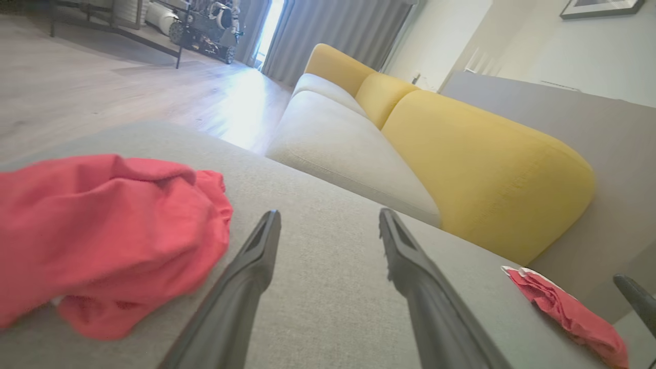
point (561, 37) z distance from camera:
4 ft
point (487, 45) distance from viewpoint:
5 ft
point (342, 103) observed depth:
6 ft
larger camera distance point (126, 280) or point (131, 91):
point (131, 91)
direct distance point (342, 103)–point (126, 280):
6 ft
